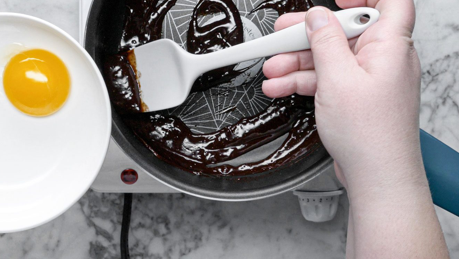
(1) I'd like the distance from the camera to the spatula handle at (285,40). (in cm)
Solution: around 39.0 cm
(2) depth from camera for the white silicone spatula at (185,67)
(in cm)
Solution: around 41.2 cm
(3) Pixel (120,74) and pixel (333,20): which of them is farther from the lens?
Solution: pixel (120,74)
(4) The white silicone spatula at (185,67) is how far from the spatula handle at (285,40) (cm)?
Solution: around 7.6 cm
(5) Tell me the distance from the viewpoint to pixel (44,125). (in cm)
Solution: around 38.8 cm
